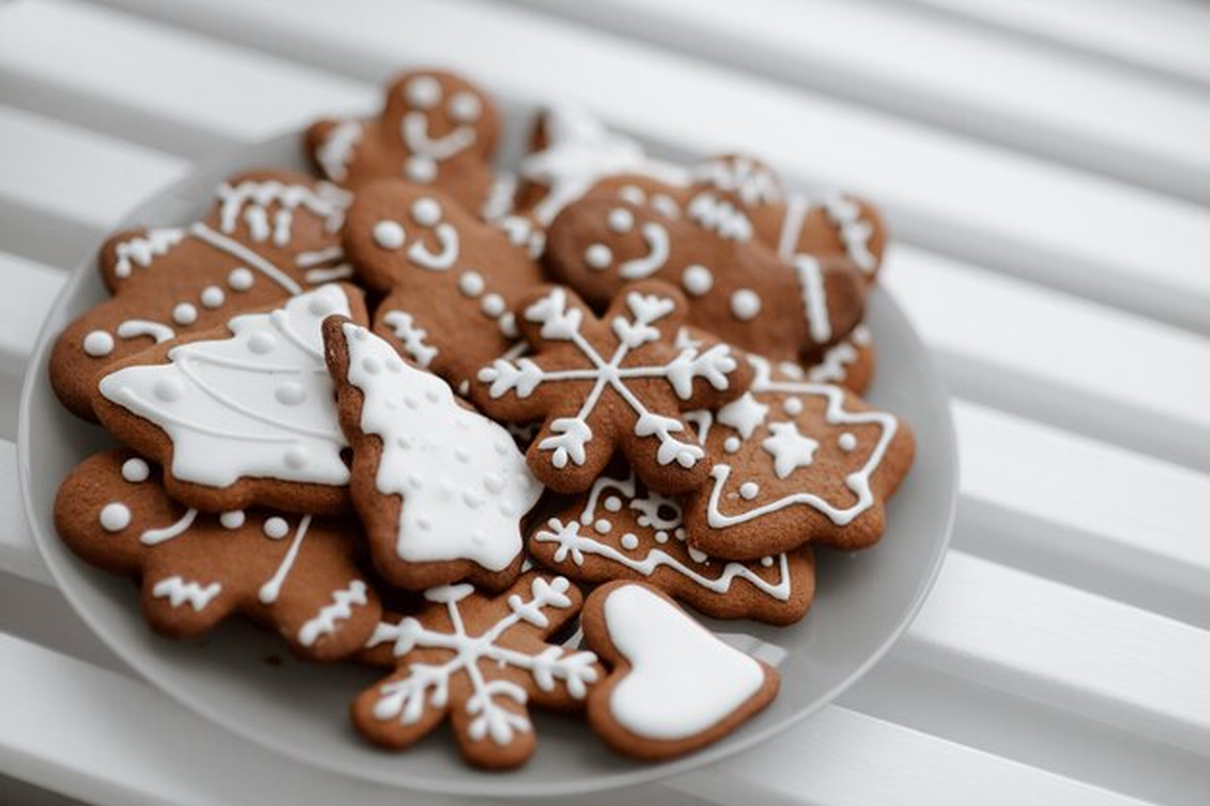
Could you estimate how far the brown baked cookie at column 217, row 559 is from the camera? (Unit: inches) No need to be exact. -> 21
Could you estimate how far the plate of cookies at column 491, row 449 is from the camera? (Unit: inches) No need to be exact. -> 22
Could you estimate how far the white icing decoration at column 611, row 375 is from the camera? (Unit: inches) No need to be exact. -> 22
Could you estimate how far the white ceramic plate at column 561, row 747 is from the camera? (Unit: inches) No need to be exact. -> 21
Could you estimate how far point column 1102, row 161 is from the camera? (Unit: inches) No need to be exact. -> 29
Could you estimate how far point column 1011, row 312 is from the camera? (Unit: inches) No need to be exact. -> 27
